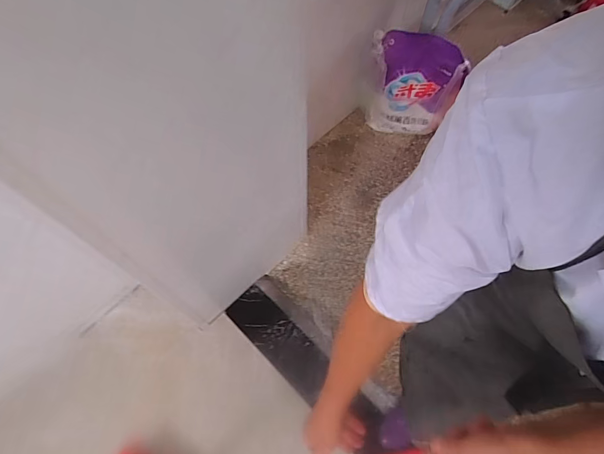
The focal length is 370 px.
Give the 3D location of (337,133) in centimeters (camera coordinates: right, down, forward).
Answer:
(16.2, -41.8, 166.4)

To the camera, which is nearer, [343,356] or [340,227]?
[343,356]

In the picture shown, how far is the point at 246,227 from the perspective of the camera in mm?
1400

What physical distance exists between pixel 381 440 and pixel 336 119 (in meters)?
1.23

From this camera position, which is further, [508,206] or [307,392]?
[307,392]

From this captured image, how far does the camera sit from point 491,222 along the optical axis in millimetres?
238

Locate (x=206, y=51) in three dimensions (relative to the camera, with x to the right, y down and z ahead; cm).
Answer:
(-30.2, -55.0, 116.4)

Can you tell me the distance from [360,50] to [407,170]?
1.704 ft

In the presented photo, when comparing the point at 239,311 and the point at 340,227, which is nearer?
the point at 239,311

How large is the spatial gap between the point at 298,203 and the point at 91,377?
93.2cm

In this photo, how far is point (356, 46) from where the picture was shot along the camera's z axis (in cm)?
136.1

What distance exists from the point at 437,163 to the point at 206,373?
111.1 cm

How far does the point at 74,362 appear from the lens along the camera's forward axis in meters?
1.19

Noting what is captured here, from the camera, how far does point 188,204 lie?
4.554ft

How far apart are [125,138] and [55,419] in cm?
91.1

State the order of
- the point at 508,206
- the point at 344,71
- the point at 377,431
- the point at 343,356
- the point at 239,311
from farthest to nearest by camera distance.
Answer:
the point at 344,71, the point at 239,311, the point at 377,431, the point at 343,356, the point at 508,206

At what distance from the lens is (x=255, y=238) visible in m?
1.42

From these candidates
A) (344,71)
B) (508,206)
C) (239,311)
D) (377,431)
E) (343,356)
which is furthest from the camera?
(344,71)

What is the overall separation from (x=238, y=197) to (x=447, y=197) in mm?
1247

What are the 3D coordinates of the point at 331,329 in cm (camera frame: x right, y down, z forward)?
(10.3, 35.5, 128.1)

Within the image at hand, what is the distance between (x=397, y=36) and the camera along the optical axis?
4.283 feet

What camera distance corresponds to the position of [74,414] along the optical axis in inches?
44.94

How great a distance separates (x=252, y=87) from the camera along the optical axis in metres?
1.34
